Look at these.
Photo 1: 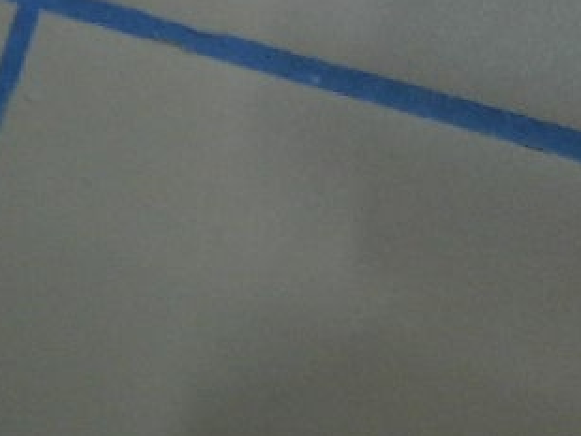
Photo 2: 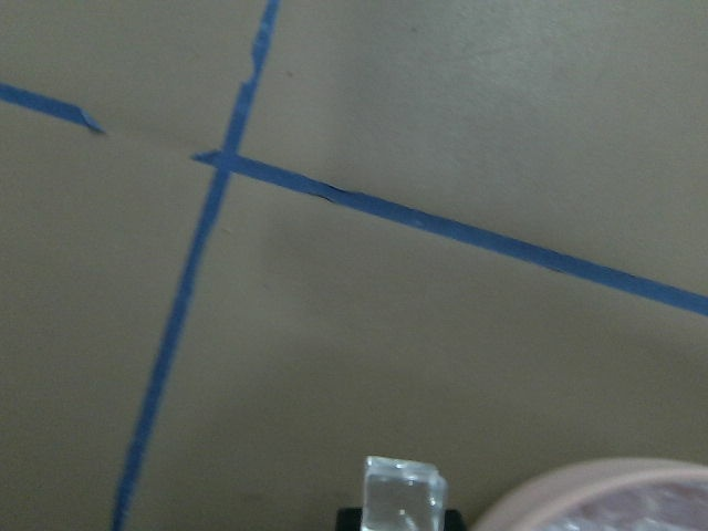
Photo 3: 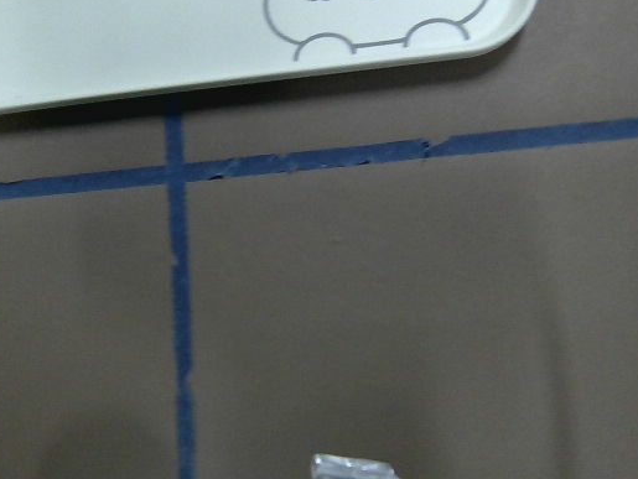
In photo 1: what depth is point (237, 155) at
315 millimeters
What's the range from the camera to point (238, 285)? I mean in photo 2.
286 millimeters
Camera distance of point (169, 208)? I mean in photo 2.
289 millimeters
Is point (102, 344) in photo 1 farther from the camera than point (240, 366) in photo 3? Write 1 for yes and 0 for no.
1
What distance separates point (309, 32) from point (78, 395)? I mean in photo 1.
158 millimeters
